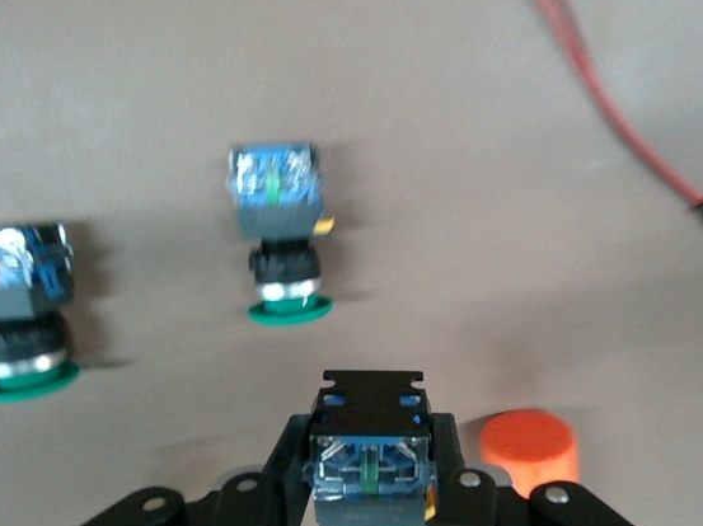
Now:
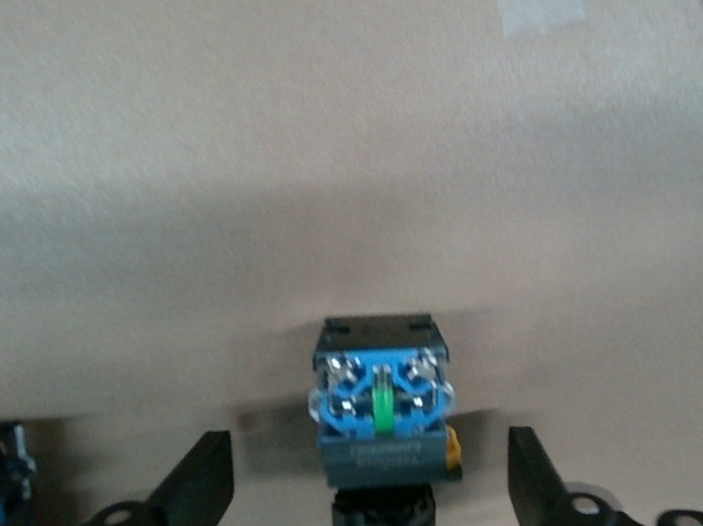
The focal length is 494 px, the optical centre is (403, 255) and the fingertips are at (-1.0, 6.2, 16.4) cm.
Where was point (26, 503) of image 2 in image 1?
[68, 273]
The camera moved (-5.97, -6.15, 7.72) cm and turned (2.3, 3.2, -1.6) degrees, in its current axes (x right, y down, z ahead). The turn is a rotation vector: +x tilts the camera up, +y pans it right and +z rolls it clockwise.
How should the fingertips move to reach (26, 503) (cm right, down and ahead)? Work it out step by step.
In image 1: (68, 273)
Lens distortion: small
Corrected for the turn = (68, 273) rotated by (-2.3, -3.2, 1.6) degrees = (25, 284)
Shift in y = 284 - 503 = -219 px
Pixels from centre = 284 - 255 = 29 px
Depth = (focal length * move down - pixels from centre * move ahead) / shift = (494 * (-6.15) - 29 * 7.72) / (-219) = (-3038.1 - 223.88) / (-219) = -3261.98 / (-219) = 14.9 cm
Right of the camera = (x - centre x) * depth / focal length = (26 - 403) * 14.9 / 494 = -11.4 cm
Down from the camera = (y - centre y) * depth / focal length = (503 - 255) * 14.9 / 494 = 7.5 cm
Offset = (right, down, depth) - fingertips = (-11.4, 7.5, 14.9) - (-1.0, 6.2, 16.4) = (-10.4, 1.3, -1.5) cm
Between the fingers? no
